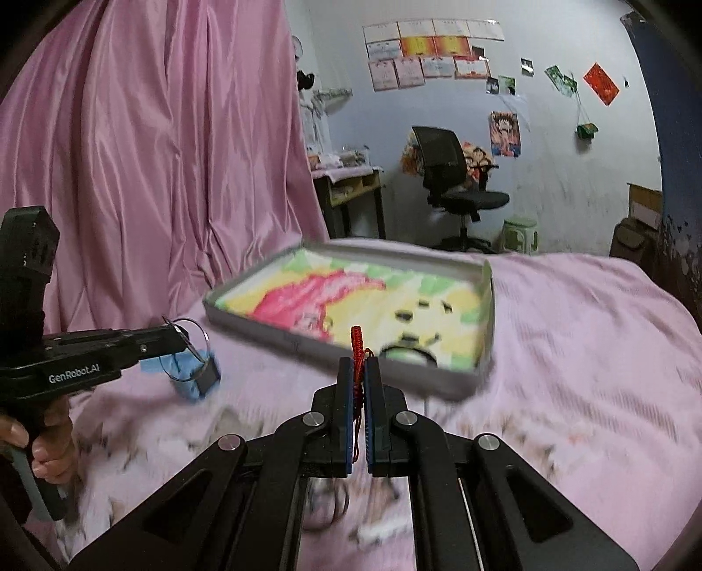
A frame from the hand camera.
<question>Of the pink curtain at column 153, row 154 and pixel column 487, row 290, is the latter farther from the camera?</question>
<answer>No</answer>
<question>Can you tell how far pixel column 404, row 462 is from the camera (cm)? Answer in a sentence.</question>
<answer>The estimated depth of pixel column 404, row 462 from the camera is 6.3 cm.</answer>
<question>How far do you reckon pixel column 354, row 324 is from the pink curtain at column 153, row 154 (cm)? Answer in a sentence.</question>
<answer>The distance of pixel column 354, row 324 from the pink curtain at column 153, row 154 is about 65.3 cm.</answer>
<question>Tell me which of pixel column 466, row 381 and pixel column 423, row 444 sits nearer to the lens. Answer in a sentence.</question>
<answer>Between pixel column 423, row 444 and pixel column 466, row 381, the nearer to the camera turns out to be pixel column 423, row 444.</answer>
